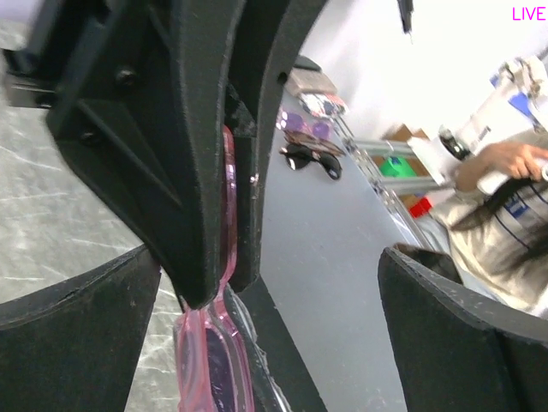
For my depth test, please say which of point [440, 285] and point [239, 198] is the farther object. I think point [239, 198].
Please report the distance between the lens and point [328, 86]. About 36.4 inches from the camera.
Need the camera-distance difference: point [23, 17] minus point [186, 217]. 16.9 inches behind.
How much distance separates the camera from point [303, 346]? Roughly 18.0 inches.
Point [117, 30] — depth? Around 4.1 inches.
